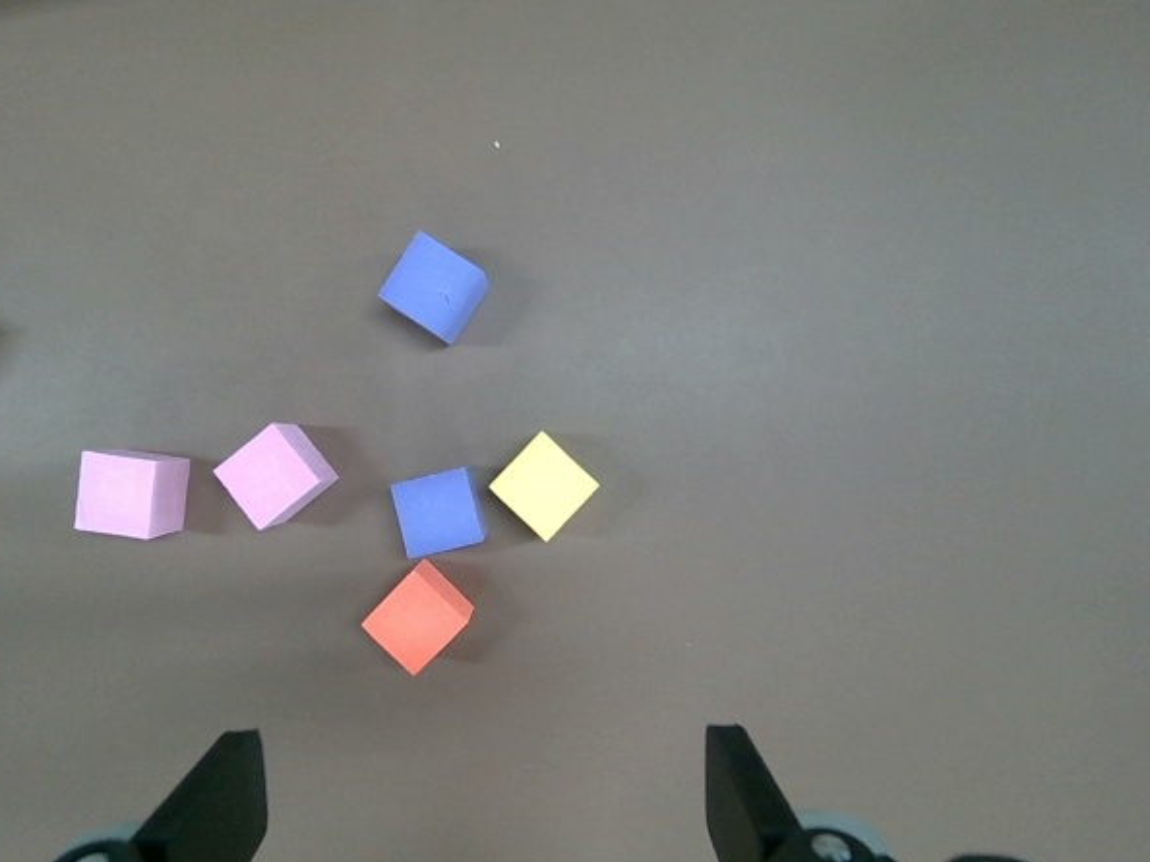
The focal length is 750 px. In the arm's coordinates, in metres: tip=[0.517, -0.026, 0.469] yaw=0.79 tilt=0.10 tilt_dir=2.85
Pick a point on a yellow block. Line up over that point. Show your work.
Yellow block: at (544, 485)
Going straight down, the gripper lands at: (541, 530)
Error right in the picture ≈ 0.003 m
Error up in the picture ≈ 0.035 m
Picture right, in the arm's axes = (cos(yaw), sin(yaw)) = (cos(0.79), sin(0.79)) = (0.704, 0.710)
Picture up, in the arm's axes = (-sin(yaw), cos(yaw)) = (-0.710, 0.704)
Move = error right * picture right + error up * picture up = 0.003 * (0.704, 0.710) + 0.035 * (-0.710, 0.704) = (-0.023, 0.027) m
New position = tip + move = (0.517, -0.026) + (-0.023, 0.027) = (0.494, 0.001) m
Length of the move = sqrt((-0.023)^2 + 0.027^2) = 0.035 m
Lined up to begin with (within 0.02 m)? 0.035 >= 0.02, so no
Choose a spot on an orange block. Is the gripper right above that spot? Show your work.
Orange block: at (424, 611)
Going straight down, the gripper lands at: (541, 530)
Error right in the picture ≈ -0.091 m
Error up in the picture ≈ -0.062 m
Picture right, in the arm's axes = (cos(yaw), sin(yaw)) = (cos(0.79), sin(0.79)) = (0.704, 0.710)
Picture up, in the arm's axes = (-sin(yaw), cos(yaw)) = (-0.710, 0.704)
Move = error right * picture right + error up * picture up = -0.091 * (0.704, 0.710) + (-0.062) * (-0.710, 0.704) = (-0.020, -0.108) m
New position = tip + move = (0.517, -0.026) + (-0.020, -0.108) = (0.497, -0.134) m
Length of the move = sqrt((-0.020)^2 + (-0.108)^2) = 0.110 m
Lined up (within 0.02 m)? 0.110 >= 0.02, so no
